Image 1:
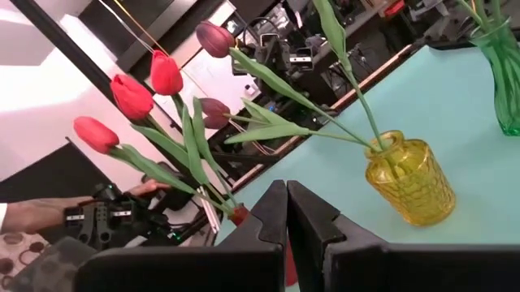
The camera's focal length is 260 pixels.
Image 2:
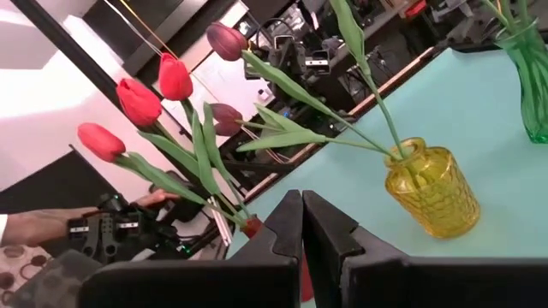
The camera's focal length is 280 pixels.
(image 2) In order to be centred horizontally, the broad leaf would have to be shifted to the right.
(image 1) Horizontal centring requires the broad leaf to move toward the right.
